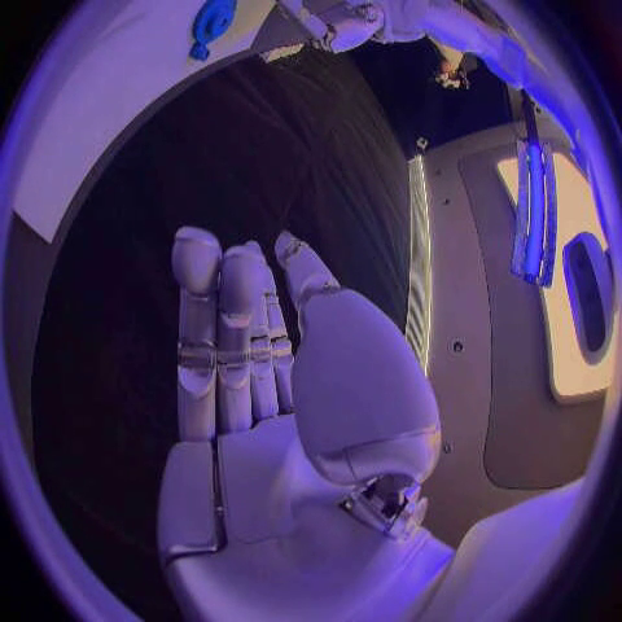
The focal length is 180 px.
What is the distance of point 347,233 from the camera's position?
0.93 metres

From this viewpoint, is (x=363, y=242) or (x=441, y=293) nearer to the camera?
(x=363, y=242)

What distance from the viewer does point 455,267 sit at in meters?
1.38

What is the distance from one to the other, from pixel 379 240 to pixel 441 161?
1.89 meters

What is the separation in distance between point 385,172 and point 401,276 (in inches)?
33.04

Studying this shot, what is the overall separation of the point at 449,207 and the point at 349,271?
1739 mm

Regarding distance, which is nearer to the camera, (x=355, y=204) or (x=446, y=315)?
(x=355, y=204)

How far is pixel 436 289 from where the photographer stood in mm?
1526

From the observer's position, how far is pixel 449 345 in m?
1.29

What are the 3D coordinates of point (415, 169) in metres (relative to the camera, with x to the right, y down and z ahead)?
(1.665, -1.754, 2.075)

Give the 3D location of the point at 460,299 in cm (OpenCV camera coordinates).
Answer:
(144.1, -7.8, 128.0)

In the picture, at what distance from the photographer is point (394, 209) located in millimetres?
1518

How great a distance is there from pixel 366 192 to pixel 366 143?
42.8 centimetres

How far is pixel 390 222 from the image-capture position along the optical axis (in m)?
1.43

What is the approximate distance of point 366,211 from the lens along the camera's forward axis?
1087 mm

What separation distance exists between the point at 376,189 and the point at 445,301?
1.08m

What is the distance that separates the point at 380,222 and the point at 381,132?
100.8cm

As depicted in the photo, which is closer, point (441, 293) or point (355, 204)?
point (355, 204)

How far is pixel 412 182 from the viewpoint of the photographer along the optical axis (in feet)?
6.83

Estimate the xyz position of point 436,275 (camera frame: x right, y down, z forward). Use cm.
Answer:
(136.3, -29.8, 155.7)

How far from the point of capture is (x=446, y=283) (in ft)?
4.73
